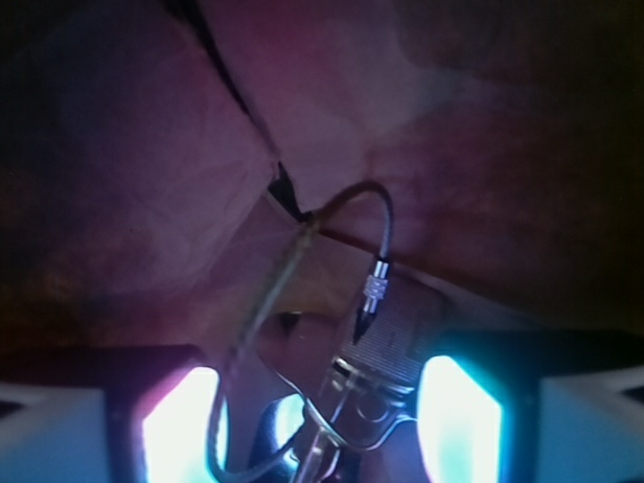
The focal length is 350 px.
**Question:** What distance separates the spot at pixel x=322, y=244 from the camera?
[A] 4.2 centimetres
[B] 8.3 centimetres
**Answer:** B

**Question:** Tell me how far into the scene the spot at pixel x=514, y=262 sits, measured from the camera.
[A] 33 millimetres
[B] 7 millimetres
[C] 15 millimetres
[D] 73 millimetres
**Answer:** D

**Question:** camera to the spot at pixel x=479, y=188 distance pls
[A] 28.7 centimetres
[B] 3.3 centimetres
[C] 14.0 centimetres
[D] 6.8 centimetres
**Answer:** D

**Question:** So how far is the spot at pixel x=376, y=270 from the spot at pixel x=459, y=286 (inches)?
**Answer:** 0.7 inches.

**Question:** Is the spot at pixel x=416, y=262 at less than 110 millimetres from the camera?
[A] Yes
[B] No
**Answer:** A

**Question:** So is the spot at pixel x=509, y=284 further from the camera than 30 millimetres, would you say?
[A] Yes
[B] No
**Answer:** A

